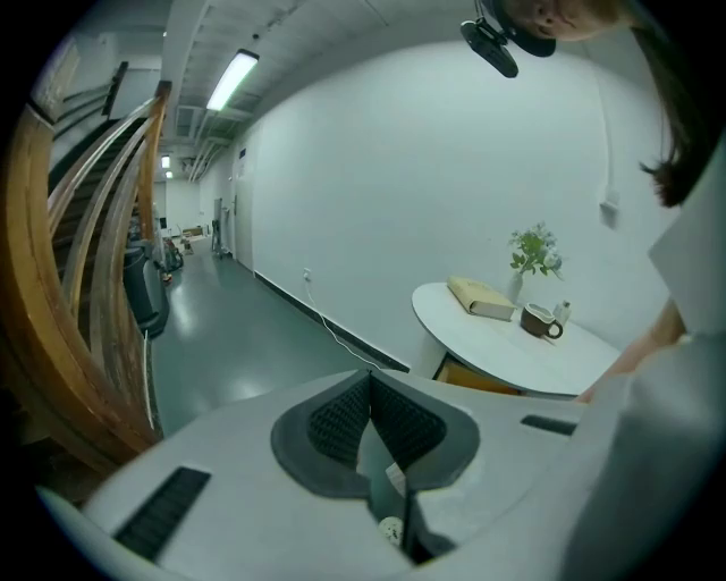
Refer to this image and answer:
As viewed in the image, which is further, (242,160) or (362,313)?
(242,160)

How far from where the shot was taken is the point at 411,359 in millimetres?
1047

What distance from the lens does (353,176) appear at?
3.159 ft

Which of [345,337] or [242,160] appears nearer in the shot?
[345,337]

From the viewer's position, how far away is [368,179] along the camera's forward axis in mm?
915

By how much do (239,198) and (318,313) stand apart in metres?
2.26

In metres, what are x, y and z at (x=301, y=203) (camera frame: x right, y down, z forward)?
(-0.536, -0.701, 1.287)

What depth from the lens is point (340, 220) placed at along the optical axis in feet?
3.61

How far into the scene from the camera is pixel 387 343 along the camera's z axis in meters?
1.13

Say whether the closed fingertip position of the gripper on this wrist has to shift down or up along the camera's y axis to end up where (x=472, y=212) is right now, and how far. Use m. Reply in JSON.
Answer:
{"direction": "up", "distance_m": 0.396}

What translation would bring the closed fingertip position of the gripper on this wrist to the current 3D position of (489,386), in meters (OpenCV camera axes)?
(0.326, 0.213, 0.256)

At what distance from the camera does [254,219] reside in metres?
1.85

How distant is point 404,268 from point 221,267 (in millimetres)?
2868

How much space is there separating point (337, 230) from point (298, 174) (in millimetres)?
679

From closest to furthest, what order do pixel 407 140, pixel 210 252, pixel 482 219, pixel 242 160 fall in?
pixel 482 219
pixel 407 140
pixel 242 160
pixel 210 252

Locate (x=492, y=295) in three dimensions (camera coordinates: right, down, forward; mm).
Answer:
(400, 24, 467)

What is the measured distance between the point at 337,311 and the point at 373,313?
34.3 cm

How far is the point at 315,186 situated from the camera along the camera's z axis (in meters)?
1.16

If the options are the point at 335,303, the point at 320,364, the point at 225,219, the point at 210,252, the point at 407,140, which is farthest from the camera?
the point at 210,252

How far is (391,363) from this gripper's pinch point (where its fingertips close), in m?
1.15

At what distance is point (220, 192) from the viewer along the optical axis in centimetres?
262.9

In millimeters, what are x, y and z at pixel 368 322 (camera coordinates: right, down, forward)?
(16, 244, 1178)

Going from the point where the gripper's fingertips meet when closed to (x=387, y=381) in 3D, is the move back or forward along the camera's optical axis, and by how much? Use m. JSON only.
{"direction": "back", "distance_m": 0.020}

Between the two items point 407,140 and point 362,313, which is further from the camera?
point 362,313

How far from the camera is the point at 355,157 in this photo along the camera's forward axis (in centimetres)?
91.7

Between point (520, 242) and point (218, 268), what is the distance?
3.37 meters

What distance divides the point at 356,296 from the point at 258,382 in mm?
843
